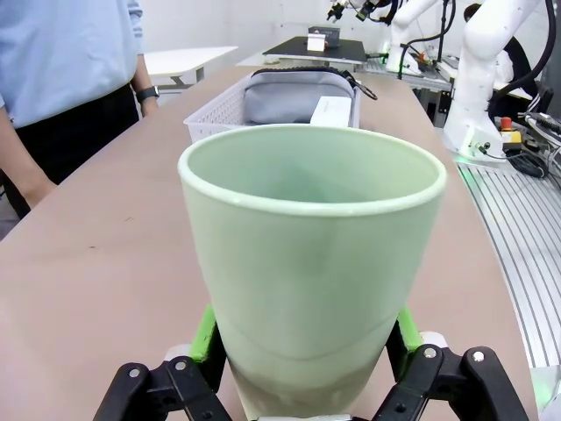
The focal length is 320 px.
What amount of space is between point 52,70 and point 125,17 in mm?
209

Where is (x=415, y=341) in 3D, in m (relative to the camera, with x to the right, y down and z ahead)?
(0.052, 0.049, 0.108)

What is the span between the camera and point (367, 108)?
62.1 centimetres

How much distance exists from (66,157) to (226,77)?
482 mm

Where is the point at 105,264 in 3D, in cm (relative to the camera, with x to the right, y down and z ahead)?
(-17.4, 4.9, 28.1)

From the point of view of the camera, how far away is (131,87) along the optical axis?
66.9 centimetres

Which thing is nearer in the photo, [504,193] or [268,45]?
[504,193]

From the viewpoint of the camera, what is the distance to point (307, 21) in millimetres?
2556

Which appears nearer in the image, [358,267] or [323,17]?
[358,267]

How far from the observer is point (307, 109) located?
0.52 meters

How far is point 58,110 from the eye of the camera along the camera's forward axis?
0.44 meters

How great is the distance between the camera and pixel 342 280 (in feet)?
0.25

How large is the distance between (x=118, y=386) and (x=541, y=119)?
1235 mm

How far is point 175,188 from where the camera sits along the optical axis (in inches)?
15.25

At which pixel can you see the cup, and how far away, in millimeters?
(311, 264), 72 millimeters

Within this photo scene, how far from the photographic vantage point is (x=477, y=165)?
0.73 meters

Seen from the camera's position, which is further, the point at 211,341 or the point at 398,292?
the point at 211,341

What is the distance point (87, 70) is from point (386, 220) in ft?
2.02
